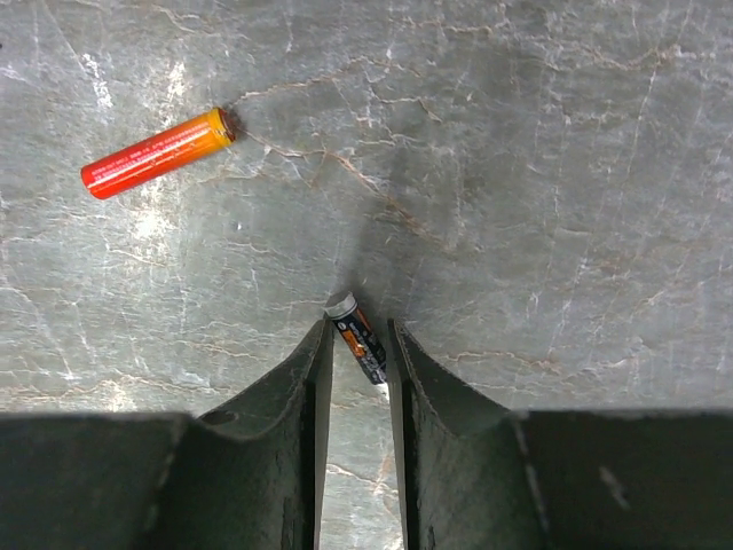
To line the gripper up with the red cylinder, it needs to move 6.1 centimetres to the left.
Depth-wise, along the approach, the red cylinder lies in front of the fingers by 2.0 centimetres.
